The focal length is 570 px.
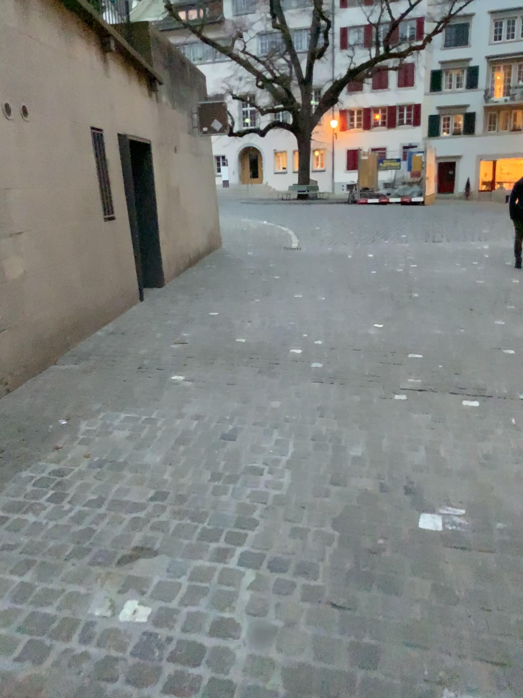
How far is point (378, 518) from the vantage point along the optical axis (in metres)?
2.38

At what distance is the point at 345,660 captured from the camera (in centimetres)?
166

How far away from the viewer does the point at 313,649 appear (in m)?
1.71

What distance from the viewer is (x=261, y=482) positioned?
8.72 ft

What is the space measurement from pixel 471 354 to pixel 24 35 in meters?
4.25

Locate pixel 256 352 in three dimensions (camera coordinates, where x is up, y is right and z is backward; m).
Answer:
(-0.08, -0.04, -4.70)

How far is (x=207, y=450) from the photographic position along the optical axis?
2.99 meters

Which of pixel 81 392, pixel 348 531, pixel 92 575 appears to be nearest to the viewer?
pixel 92 575

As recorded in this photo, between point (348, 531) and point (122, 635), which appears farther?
point (348, 531)

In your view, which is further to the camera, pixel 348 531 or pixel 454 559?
pixel 348 531

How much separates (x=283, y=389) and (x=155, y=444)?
109 centimetres

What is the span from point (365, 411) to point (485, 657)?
187cm

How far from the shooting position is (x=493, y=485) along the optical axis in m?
2.64

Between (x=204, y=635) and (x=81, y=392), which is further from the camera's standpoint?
(x=81, y=392)

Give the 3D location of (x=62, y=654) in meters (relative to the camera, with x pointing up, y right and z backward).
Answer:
(-0.92, -0.58, -1.68)

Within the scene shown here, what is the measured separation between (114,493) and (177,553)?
1.81 feet

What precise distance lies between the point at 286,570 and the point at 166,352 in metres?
2.90

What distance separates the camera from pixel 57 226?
468 centimetres

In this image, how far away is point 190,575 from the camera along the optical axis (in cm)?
202

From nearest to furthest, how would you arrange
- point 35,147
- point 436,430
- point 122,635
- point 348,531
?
point 122,635
point 348,531
point 436,430
point 35,147

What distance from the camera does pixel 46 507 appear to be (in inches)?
96.6

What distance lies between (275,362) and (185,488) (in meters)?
1.94

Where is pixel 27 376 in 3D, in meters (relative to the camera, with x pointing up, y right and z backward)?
(-0.25, -1.65, -4.08)
